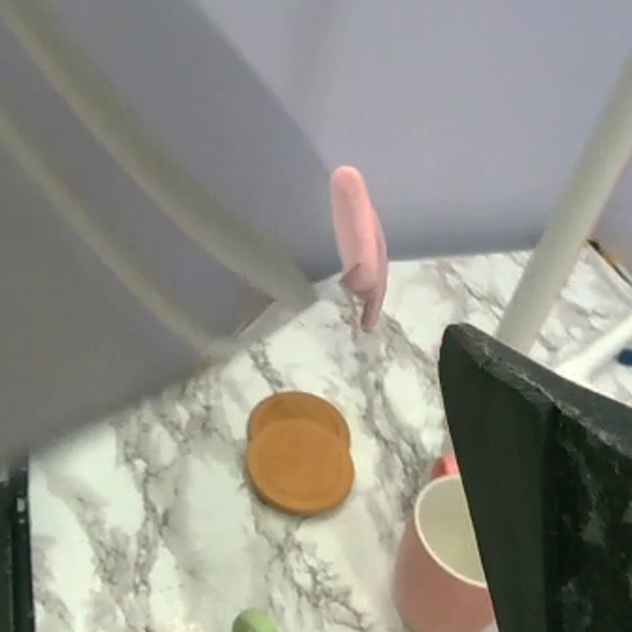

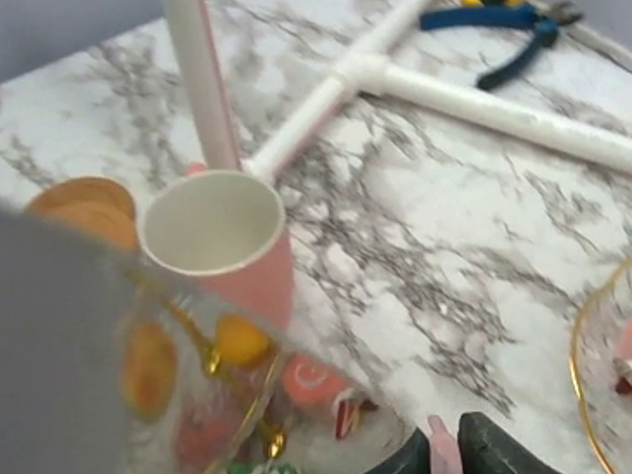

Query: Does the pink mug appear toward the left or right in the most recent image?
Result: left
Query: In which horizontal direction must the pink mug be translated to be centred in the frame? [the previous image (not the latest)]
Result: left
